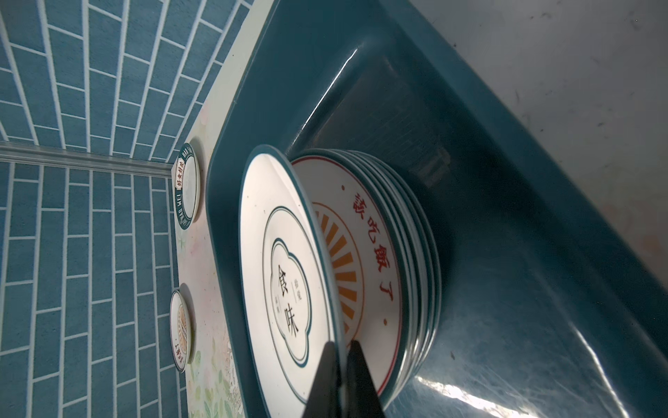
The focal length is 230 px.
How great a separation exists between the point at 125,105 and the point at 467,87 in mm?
683

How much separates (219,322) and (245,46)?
447mm

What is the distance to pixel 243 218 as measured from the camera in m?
0.206

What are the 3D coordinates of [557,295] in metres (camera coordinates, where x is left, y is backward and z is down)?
(-0.107, -0.115, 0.035)

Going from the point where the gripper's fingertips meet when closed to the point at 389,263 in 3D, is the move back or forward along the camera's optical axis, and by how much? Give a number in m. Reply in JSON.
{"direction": "forward", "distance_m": 0.026}

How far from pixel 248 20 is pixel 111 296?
684mm

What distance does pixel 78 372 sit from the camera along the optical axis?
52.4 centimetres

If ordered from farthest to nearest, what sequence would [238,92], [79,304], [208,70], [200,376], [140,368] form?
[140,368] > [79,304] > [200,376] > [208,70] > [238,92]

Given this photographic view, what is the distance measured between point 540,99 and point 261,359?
0.249 metres

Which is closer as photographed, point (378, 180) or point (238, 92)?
point (378, 180)

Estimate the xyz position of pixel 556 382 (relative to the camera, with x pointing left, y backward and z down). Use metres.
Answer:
(-0.107, -0.116, 0.076)

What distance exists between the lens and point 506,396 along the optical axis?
13.0 centimetres

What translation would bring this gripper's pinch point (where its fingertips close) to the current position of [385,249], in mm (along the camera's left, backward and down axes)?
(-25, -27, -35)

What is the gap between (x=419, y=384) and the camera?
165 millimetres

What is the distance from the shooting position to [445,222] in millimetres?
153

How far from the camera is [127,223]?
2.145ft

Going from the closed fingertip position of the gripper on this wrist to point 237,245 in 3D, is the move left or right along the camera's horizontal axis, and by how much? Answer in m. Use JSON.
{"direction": "left", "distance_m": 0.112}

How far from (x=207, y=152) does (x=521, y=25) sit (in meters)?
0.516

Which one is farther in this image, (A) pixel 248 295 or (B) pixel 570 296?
(A) pixel 248 295

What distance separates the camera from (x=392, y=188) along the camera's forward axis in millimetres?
138

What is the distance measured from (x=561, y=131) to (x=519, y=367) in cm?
11.7

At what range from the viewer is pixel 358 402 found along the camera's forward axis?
0.064 meters

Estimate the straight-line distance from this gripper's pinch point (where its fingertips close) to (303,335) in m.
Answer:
0.049

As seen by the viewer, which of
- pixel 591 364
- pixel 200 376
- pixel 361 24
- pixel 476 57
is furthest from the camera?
pixel 200 376

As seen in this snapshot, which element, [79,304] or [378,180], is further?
[79,304]

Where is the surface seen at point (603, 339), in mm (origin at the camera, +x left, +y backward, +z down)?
(-117, -103, 50)

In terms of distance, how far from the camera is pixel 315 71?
0.205 meters
